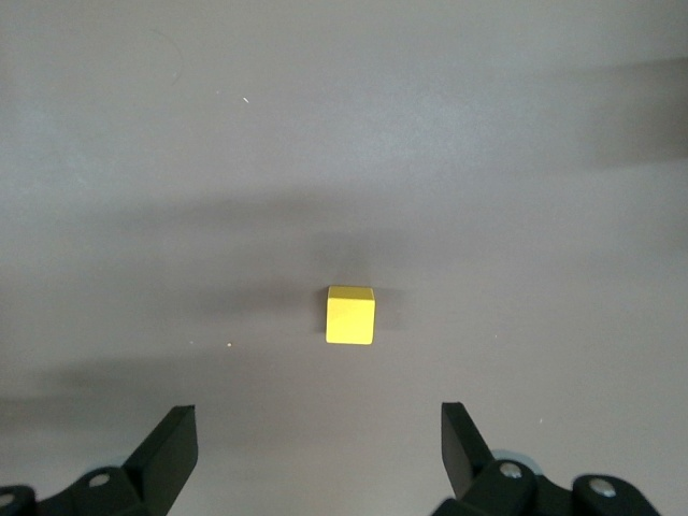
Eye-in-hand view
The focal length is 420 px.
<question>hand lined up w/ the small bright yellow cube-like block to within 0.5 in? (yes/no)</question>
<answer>no</answer>
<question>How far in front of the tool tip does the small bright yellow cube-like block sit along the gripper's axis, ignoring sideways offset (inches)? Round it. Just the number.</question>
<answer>10</answer>
